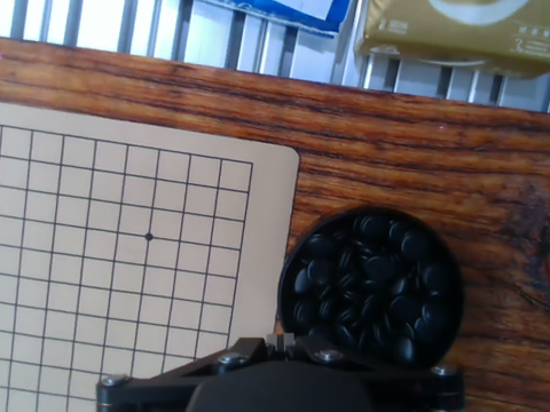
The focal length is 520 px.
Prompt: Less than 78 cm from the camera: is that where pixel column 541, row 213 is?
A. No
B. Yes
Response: B

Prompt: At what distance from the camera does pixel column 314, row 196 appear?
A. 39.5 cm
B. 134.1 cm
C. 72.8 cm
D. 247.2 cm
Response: A

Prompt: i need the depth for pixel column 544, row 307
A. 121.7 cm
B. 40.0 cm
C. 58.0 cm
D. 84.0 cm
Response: B

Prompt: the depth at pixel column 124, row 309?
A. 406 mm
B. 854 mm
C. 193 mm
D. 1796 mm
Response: A

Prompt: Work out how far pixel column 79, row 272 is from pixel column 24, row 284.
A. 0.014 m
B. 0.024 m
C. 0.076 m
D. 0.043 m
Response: D

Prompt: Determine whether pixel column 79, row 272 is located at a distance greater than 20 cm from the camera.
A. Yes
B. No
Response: A

